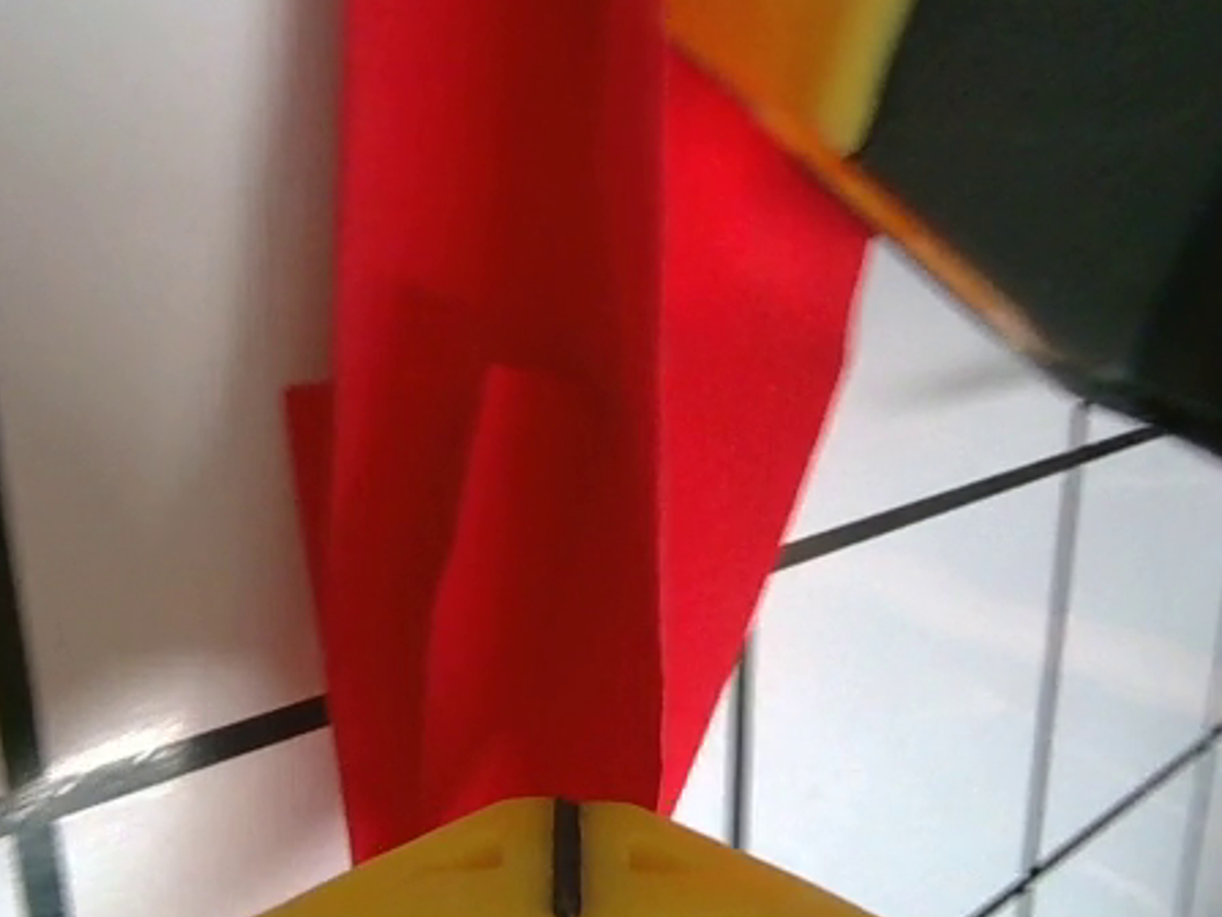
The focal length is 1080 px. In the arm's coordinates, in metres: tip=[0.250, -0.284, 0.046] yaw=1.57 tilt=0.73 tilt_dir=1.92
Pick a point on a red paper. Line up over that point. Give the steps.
Red paper: pixel (552, 443)
Where the gripper would land: (368, 719)
Offset right in the picture: about 0.025 m
Offset up in the picture: about 0.028 m
Picture right, in the arm's axes = (cos(yaw), sin(yaw)) = (cos(1.57), sin(1.57)) = (0.001, 1.000)
Picture up, in the arm's axes = (-sin(yaw), cos(yaw)) = (-1.000, 0.001)
Move = offset right * picture right + offset up * picture up = 0.025 * (0.001, 1.000) + 0.028 * (-1.000, 0.001) = (-0.028, 0.025) m
New position = tip + move = (0.250, -0.284) + (-0.028, 0.025) = (0.222, -0.259) m
Distance to move = sqrt((-0.028)^2 + 0.025^2) = 0.038 m
Lined up before moving (within 0.02 m)? 0.038 >= 0.02, so no
